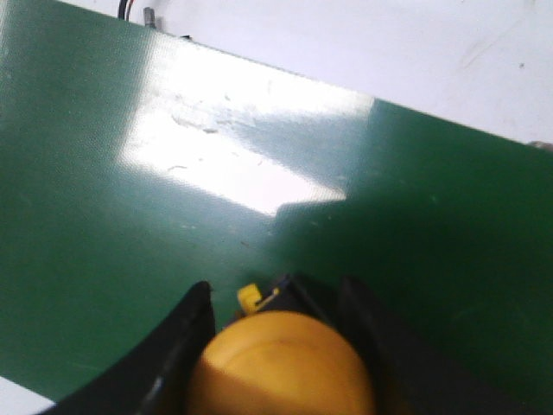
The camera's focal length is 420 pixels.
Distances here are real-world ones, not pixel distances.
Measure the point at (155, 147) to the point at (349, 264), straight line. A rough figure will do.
9 cm
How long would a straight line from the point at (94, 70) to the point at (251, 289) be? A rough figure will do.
11 cm
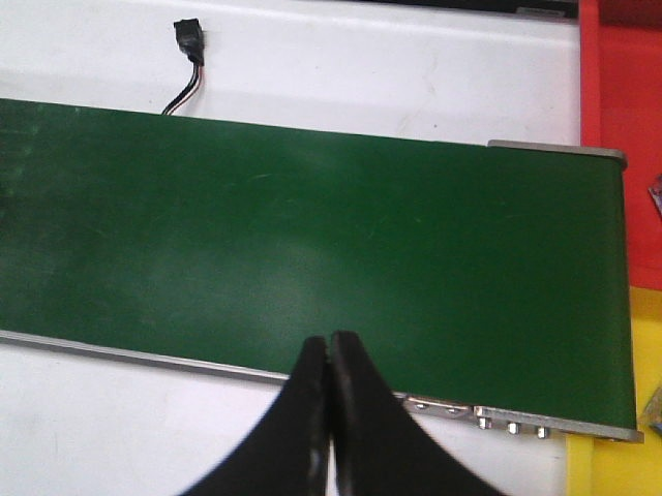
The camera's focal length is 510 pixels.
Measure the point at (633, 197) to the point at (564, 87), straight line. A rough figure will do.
10 cm
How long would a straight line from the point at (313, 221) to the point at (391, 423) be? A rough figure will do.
22 cm
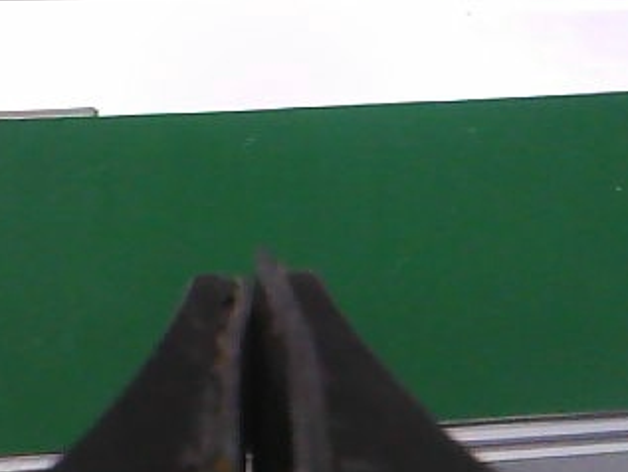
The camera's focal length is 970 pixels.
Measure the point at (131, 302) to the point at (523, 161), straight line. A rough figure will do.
16 cm
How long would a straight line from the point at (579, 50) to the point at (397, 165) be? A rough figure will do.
22 cm
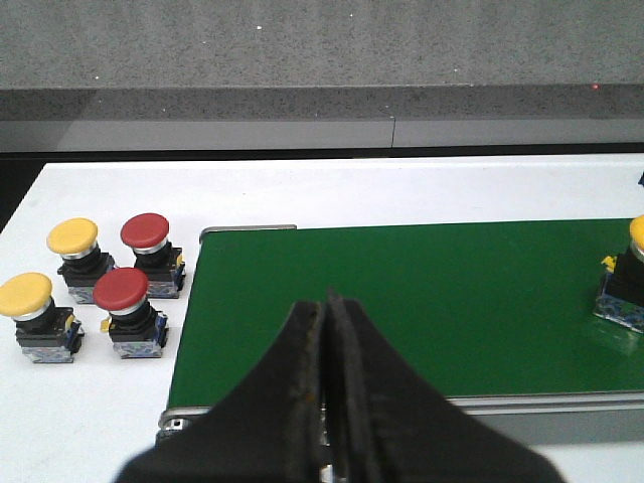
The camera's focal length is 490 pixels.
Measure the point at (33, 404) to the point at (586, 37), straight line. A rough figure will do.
67 cm
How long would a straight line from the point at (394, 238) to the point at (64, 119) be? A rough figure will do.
40 cm
